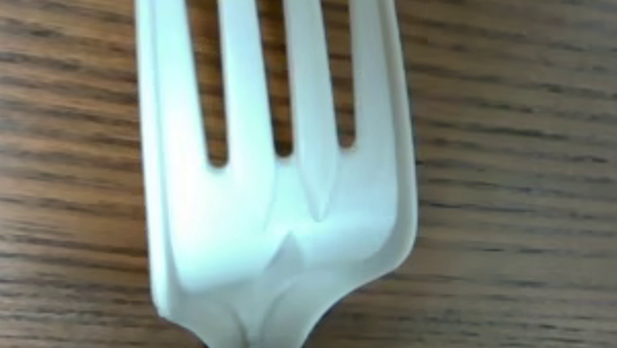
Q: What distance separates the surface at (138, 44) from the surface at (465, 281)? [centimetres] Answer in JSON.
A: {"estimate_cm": 5.5}
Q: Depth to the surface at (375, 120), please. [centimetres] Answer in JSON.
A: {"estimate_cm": 7.9}
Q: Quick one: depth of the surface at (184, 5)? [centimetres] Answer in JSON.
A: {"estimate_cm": 6.9}
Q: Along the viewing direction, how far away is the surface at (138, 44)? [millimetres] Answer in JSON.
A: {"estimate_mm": 70}
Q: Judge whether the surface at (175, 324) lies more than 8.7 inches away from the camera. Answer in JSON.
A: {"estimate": false}
